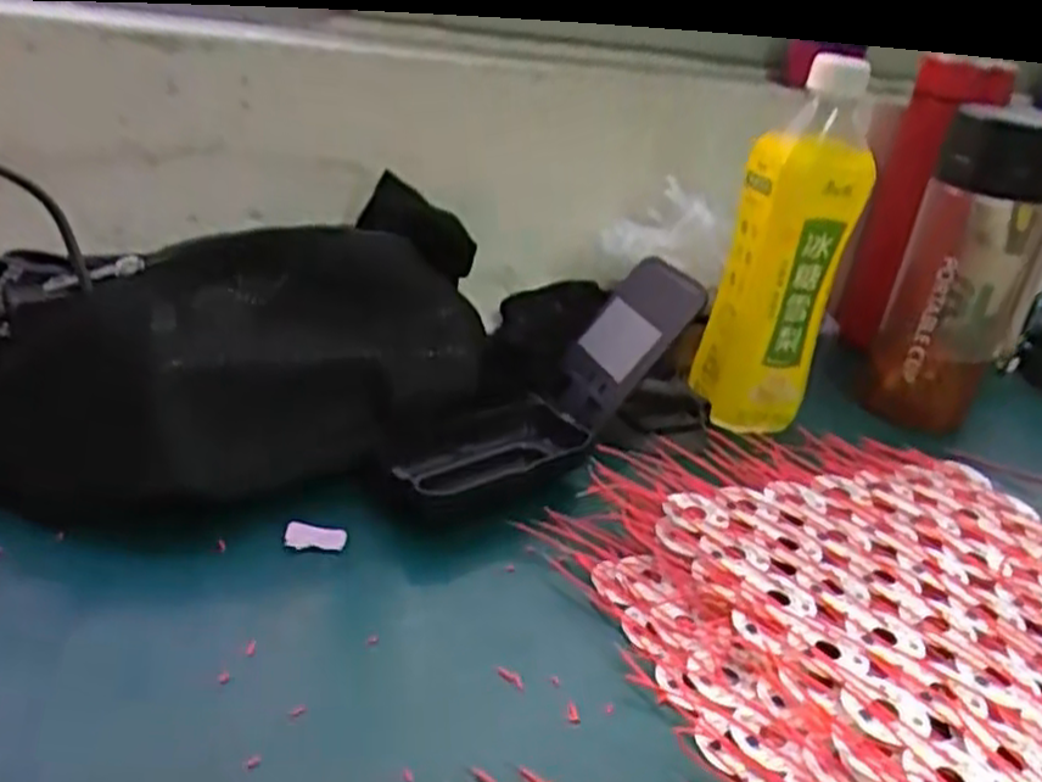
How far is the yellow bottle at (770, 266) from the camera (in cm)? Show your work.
Edges: (848, 56), (724, 428)
Real size ~ 22.8 cm
Size in pixels = sqrt((848 - 724)**2 + (428 - 56)**2) = 392 px
Focal length ~ 880 px
Distance from the camera = focal length * real size / size in pixels = 880 * 22.8 / 392 = 51.2 cm
